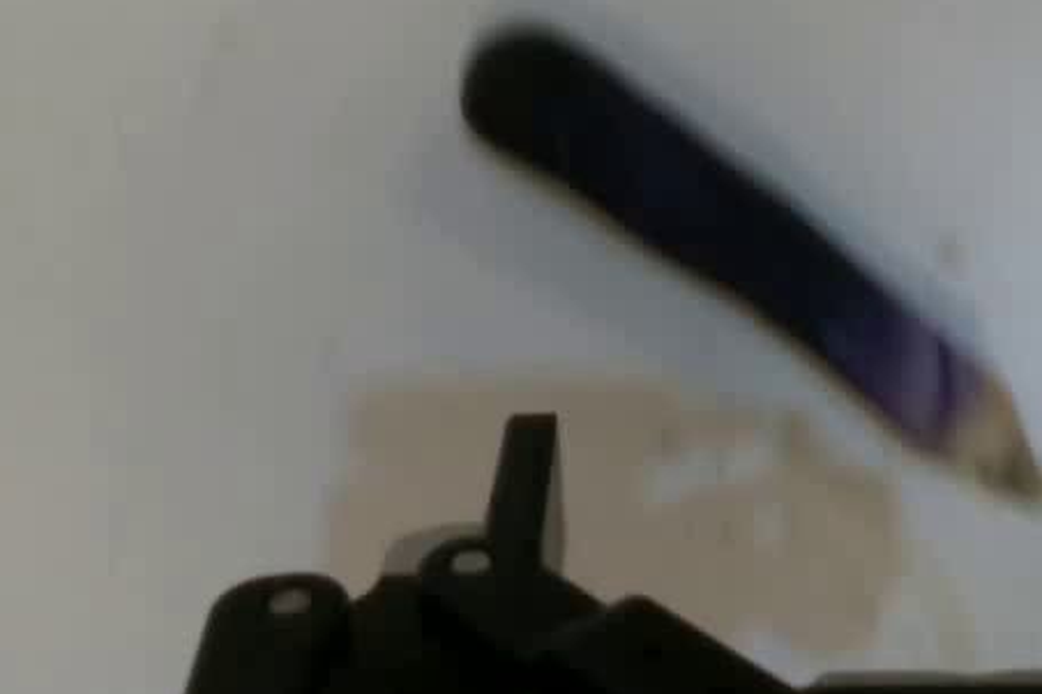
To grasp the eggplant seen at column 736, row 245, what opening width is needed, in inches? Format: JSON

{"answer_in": 1.3}

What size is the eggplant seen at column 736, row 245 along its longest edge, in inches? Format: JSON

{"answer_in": 8.0}

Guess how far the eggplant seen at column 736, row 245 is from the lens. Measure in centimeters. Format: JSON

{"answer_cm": 39.6}

